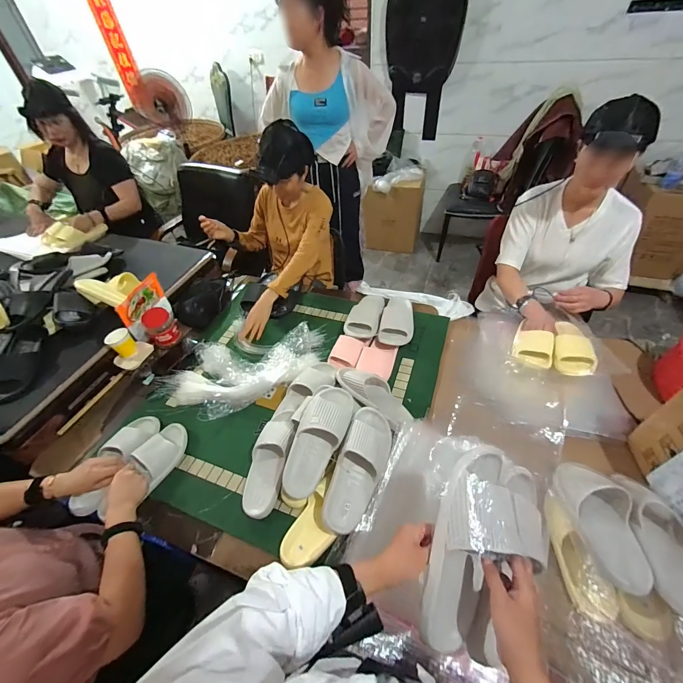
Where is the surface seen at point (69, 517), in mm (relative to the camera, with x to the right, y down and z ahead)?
(-677, 438, 803)

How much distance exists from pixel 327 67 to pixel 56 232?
134.8cm

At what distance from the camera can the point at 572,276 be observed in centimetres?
110.4

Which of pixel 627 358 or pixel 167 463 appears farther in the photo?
pixel 627 358

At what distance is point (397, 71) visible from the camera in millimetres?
1880

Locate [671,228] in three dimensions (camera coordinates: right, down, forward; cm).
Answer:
(162.2, -55.7, 158.8)

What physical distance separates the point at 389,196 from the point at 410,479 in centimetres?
191.3

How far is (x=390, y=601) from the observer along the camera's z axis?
0.572 m

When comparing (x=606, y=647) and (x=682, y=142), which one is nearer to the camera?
(x=606, y=647)

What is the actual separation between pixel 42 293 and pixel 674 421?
1.687m

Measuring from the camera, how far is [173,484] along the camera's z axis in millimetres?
818

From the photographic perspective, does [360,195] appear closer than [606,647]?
No

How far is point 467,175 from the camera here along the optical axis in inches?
80.46

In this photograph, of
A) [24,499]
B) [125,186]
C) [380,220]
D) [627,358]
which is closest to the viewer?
[24,499]

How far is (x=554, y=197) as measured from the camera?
1032mm

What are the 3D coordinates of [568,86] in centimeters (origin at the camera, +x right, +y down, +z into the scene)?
(115.9, -130.1, 164.4)

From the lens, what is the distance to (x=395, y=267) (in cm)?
226.3

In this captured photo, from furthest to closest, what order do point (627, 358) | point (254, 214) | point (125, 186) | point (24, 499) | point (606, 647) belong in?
1. point (125, 186)
2. point (254, 214)
3. point (627, 358)
4. point (24, 499)
5. point (606, 647)

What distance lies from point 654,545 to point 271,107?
190.3 cm

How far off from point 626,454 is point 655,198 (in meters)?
1.504

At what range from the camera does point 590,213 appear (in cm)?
100.6

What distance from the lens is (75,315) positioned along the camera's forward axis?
101.9 centimetres

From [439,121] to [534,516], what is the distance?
7.278 ft
